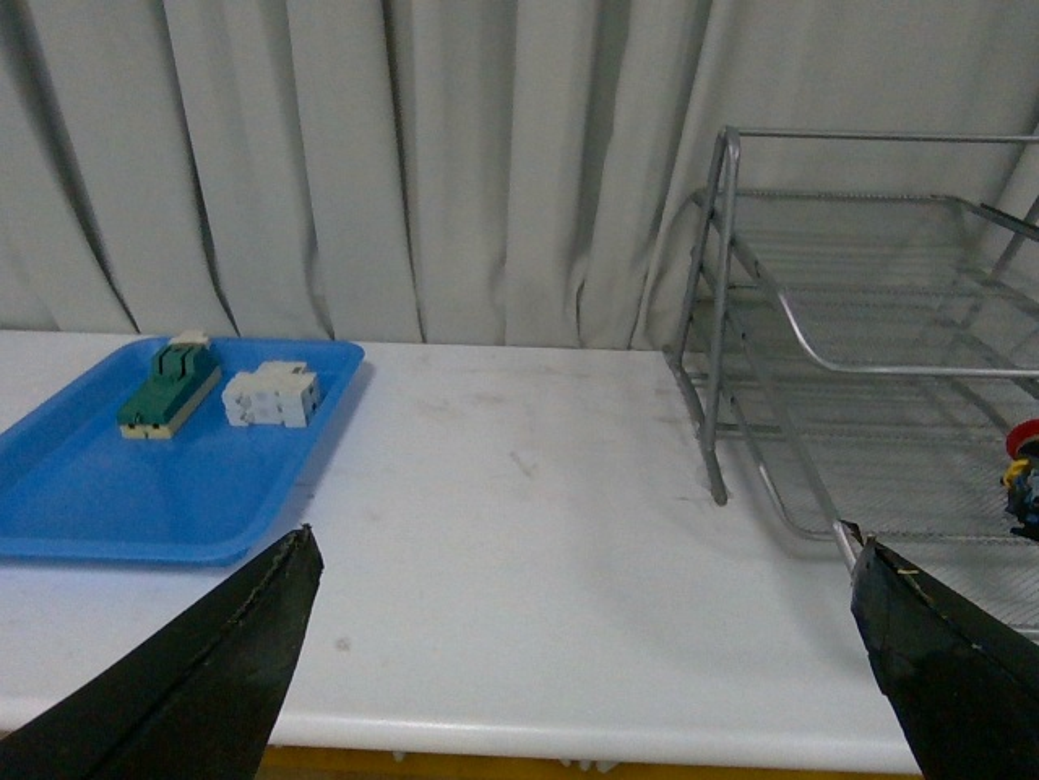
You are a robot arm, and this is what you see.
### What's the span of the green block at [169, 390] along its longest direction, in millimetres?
122 mm or so.

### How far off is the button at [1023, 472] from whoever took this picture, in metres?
I'd estimate 0.370 m.

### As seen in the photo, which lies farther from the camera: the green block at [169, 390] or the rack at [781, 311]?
I'd go with the green block.

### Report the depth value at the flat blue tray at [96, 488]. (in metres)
0.523 m from the camera.

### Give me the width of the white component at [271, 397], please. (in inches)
Roughly 3.3 in.

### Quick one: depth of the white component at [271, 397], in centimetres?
It's roughly 57.7 cm from the lens.

